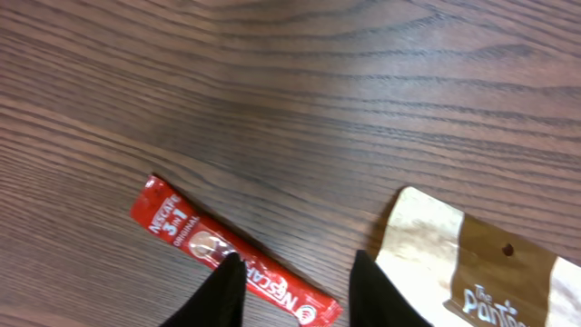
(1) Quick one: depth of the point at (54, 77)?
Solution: approximately 17.8 centimetres
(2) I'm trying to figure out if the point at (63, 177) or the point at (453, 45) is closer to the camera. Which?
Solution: the point at (453, 45)
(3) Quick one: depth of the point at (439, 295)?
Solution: approximately 16.5 centimetres
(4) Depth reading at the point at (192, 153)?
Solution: approximately 18.5 centimetres
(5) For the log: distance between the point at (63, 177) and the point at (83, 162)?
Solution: approximately 2.0 centimetres
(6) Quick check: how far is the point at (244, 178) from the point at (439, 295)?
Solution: approximately 13.3 centimetres
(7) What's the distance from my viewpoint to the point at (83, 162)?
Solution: approximately 19.2 centimetres
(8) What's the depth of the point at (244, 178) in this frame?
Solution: approximately 18.8 centimetres
